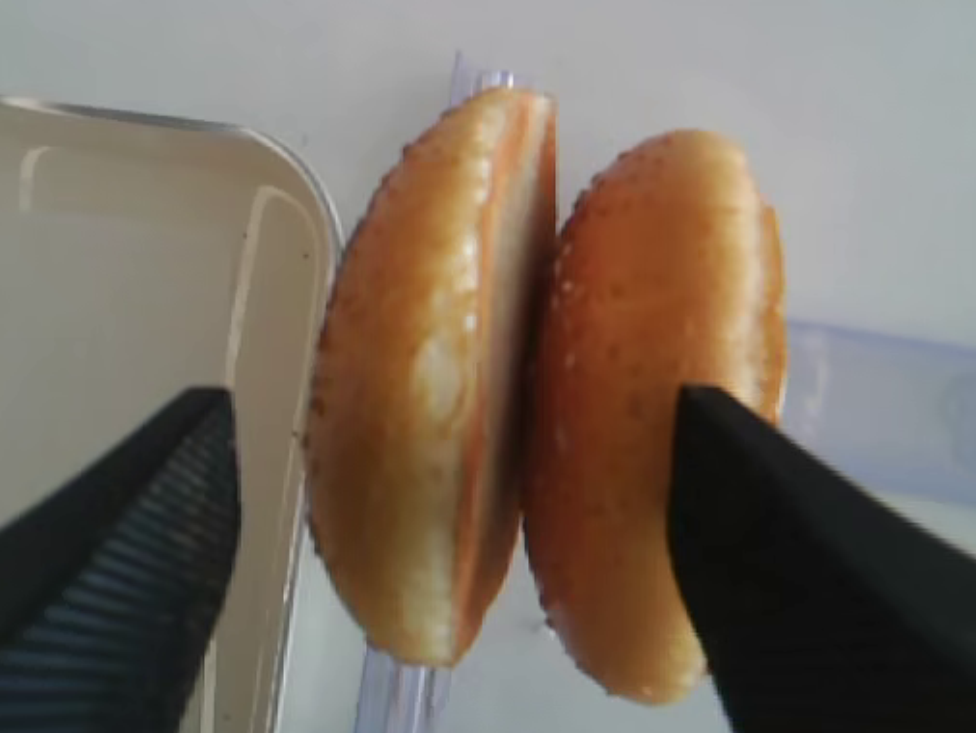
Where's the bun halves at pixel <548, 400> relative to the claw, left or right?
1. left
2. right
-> 2
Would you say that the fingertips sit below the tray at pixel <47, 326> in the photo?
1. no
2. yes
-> 2
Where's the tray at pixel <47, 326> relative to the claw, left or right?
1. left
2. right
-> 1
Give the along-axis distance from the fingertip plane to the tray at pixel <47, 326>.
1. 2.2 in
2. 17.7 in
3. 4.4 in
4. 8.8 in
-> 3
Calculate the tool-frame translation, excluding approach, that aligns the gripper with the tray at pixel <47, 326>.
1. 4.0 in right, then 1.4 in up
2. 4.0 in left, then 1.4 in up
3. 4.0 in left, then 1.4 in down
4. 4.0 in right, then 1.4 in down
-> 3
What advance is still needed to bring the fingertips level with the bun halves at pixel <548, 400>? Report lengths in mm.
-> 17 mm
